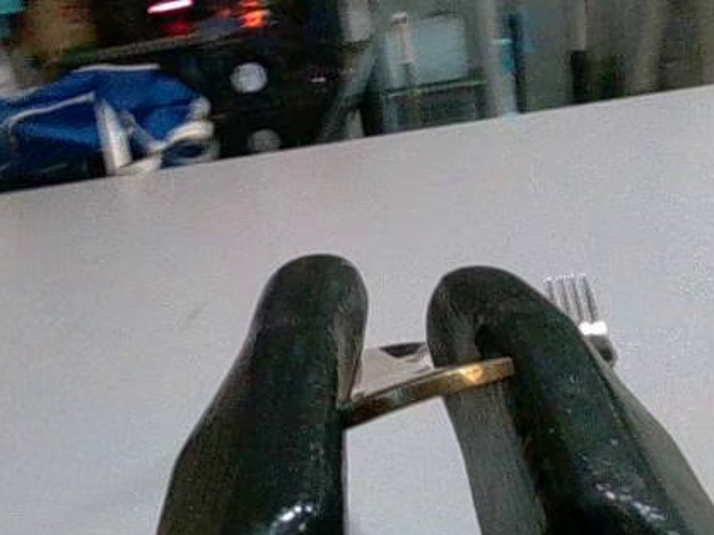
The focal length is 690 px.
[request] i need the depth for the spoon at (421, 380)
[reply] 0.074 meters
[request] Distance from the spot at (559, 356) to the spoon at (421, 380)?
[reply] 0.014 meters
[request] Report the depth value at the spot at (16, 108).
[reply] 0.912 meters
[request] distance camera the spot at (579, 455)
[reply] 0.062 meters
[request] From the camera, how far is the spot at (559, 356)?
[reply] 0.073 meters
